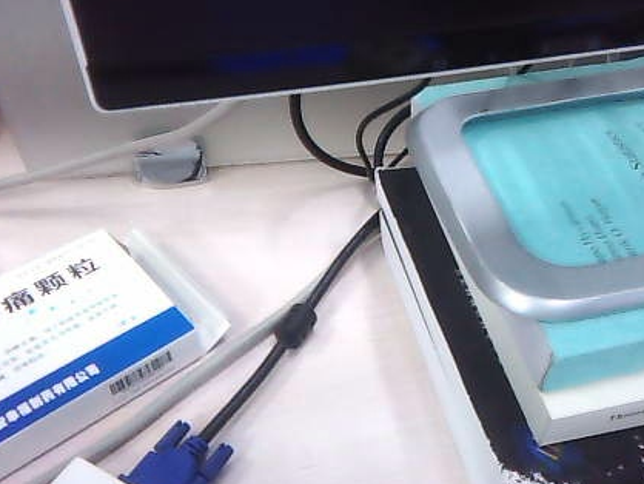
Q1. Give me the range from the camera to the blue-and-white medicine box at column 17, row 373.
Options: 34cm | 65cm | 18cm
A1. 34cm

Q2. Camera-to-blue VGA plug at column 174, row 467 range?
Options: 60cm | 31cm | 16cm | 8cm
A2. 31cm

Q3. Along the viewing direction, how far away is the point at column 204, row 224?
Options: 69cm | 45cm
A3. 45cm

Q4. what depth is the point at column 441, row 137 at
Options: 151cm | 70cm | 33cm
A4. 33cm

